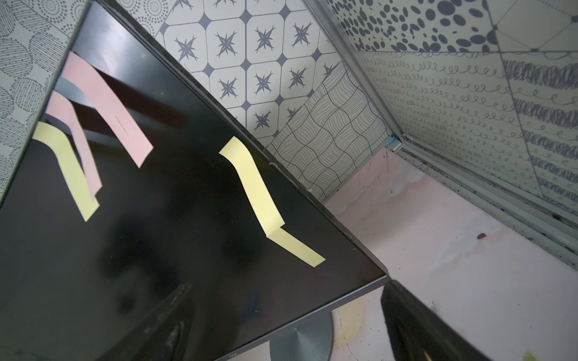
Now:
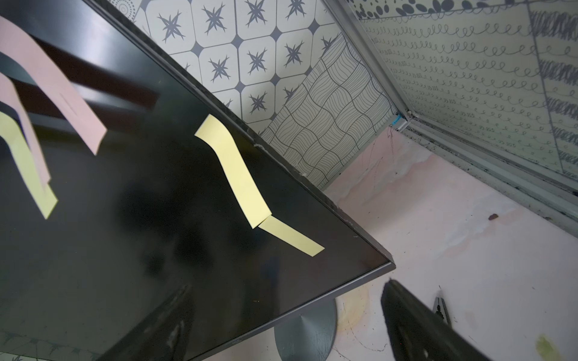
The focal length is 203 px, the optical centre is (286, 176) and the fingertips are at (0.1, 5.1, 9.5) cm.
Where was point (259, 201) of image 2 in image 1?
[274, 213]
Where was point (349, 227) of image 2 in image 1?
[348, 239]
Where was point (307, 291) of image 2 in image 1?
[306, 302]
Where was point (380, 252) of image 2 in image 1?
[376, 265]
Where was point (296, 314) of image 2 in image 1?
[292, 327]
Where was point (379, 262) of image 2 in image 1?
[375, 275]
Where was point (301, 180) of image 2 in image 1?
[307, 196]
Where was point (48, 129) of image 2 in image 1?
[95, 143]
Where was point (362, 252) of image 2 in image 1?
[358, 266]
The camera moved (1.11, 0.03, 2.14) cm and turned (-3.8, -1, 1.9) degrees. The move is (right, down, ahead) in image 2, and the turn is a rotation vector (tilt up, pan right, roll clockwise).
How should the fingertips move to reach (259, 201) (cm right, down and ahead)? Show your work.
Match in image 1: (274, 213)
Lens distortion: small
Corrected for the turn = (274, 213) rotated by (3.8, 1, -1.9) degrees = (279, 200)
Parallax in x = 279 - 259 = 20 px
Pixels from centre = 279 - 286 = -7 px
Depth = (focal length · move right - pixels from centre · move ahead) / parallax = (203 · 1.11 - (-7) · 2.14) / 20 = (225.33 - (-14.98)) / 20 = 240.31 / 20 = 12.0 cm
Right of the camera = (x - centre x) · depth / focal length = (259 - 286) · 12.0 / 203 = -1.6 cm
Down from the camera = (y - centre y) · depth / focal length = (201 - 176) · 12.0 / 203 = 1.5 cm
From the fingertips = (right, down, depth) - fingertips = (-1.6, 1.5, 12.0) - (0.1, 5.1, 9.5) = (-1.7, -3.6, 2.5) cm
Is that point where the fingertips would close? no
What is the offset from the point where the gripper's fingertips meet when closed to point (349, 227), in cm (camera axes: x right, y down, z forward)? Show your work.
Match in image 1: (348, 239)
Lens distortion: small
Corrected for the turn = (348, 239) rotated by (3.8, 1, -1.9) degrees = (353, 223)
Parallax in x = 353 - 349 = 4 px, too small to triangulate
Depth ≈ 20.1 cm
Right of the camera ≈ 6.2 cm
Down from the camera ≈ 4.7 cm
From the fingertips = (right, down, depth) - fingertips = (6.2, 4.7, 20.1) - (0.1, 5.1, 9.5) = (6.1, -0.4, 10.6) cm
Is that point where the fingertips would close? no
